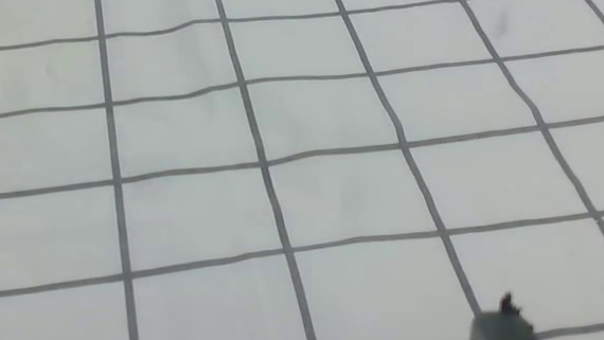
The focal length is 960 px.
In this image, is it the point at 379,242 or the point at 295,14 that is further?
the point at 295,14

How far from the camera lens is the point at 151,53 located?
35.5 centimetres

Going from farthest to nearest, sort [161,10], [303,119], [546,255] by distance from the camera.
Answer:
[161,10], [303,119], [546,255]

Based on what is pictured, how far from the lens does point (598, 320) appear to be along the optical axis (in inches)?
10.75

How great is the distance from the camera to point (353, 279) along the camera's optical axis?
0.918 feet

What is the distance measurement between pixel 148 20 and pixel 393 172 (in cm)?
12.1

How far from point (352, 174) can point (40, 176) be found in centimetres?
10.1

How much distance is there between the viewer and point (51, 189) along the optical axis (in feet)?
0.992

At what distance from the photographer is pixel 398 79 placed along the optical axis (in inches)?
13.64

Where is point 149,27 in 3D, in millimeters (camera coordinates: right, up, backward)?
(-59, 55, -366)

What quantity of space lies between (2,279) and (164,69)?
4.19 inches

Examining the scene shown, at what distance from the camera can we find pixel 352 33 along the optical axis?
1.202 feet

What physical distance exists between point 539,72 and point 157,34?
0.141 m

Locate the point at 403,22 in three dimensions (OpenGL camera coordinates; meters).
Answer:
(0.039, 0.057, -0.372)

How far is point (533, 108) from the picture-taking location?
337 mm

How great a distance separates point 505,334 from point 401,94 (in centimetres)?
23.9

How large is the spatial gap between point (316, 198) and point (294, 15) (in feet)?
0.327

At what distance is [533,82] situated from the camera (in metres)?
0.347

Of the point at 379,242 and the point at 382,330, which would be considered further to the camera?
the point at 379,242

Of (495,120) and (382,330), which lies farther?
(495,120)

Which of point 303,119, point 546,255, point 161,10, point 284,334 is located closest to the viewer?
point 284,334

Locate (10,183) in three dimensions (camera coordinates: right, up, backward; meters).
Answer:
(-0.094, -0.004, -0.303)

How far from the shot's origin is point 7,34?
361 mm
